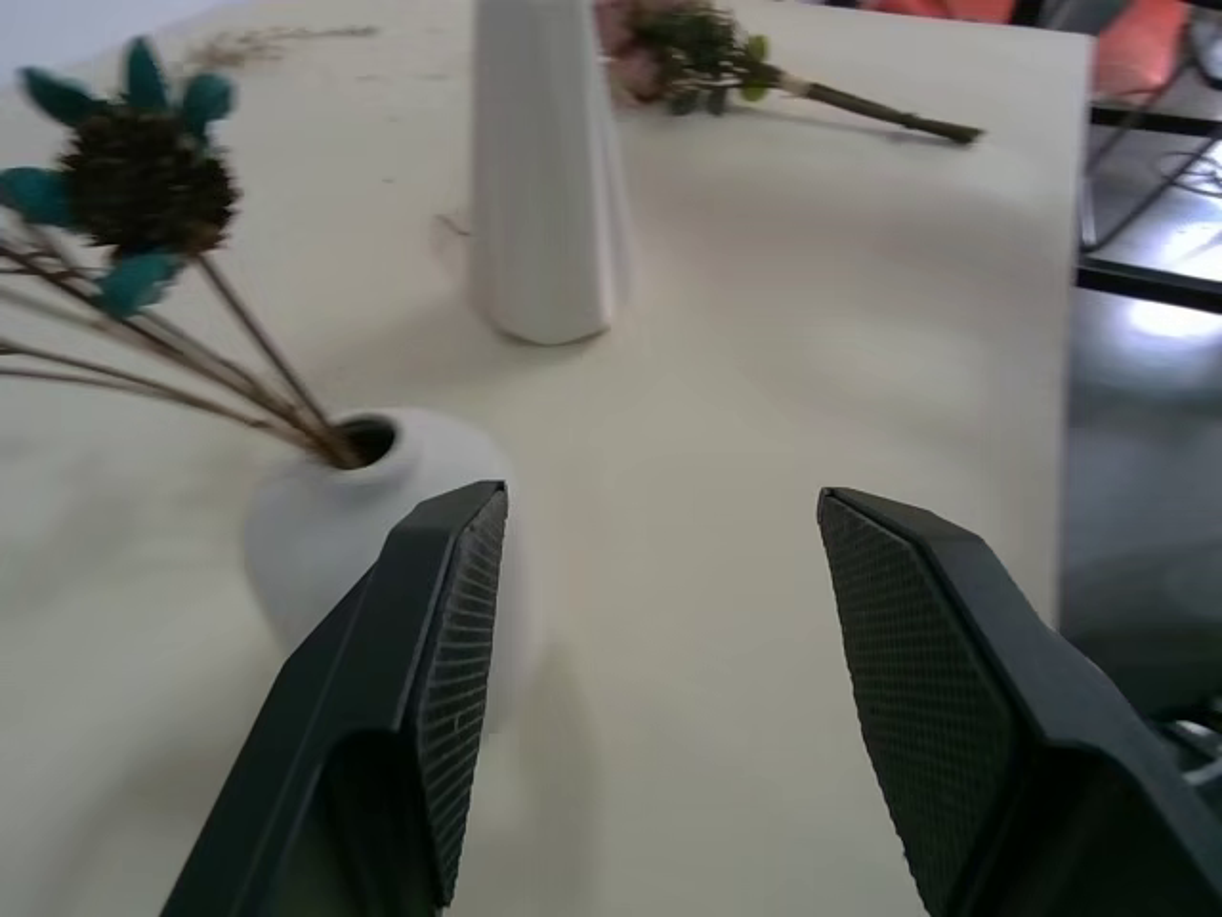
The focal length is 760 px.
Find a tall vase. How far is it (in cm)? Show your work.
Location: (548, 209)
Opposite edges: (474, 171), (621, 171)
Apparent size = 621 − 474 = 147 px
Physical size ≈ 5.9 cm
Distance = focal length × physical size / apparent size = 760 × 5.9 / 147 = 30.5 cm
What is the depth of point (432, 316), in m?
0.361
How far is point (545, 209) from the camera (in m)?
0.297
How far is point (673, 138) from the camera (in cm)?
49.5
